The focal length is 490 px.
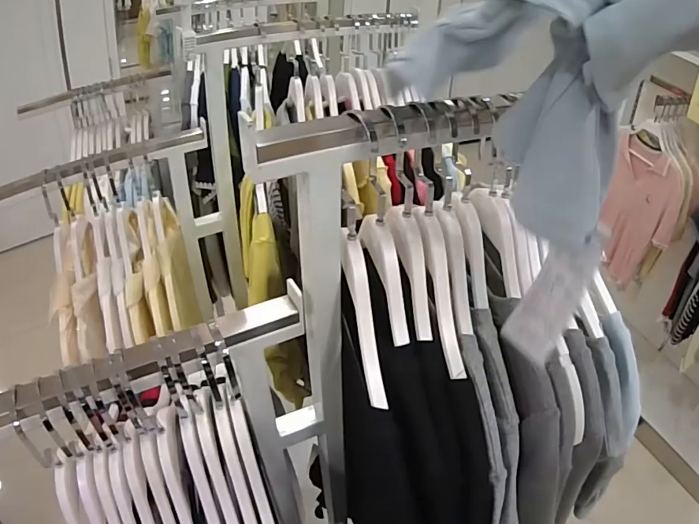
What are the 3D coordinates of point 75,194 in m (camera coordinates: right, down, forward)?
(-0.465, -0.117, 0.727)

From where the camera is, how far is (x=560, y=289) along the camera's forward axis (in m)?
0.341

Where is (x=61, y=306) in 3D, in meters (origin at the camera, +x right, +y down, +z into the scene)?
(-0.444, 0.062, 0.655)

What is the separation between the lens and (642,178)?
1460 millimetres

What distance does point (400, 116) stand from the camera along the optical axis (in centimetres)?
34.1

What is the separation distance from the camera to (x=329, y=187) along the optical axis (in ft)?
1.130

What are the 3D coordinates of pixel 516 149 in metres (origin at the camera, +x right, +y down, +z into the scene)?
(0.113, -0.079, 0.317)

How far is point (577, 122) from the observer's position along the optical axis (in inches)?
10.81

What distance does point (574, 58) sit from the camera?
0.249m

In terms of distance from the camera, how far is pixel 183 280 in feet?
2.827

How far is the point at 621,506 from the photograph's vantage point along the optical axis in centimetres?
136.6

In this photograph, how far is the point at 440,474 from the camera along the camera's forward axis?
1.099 feet
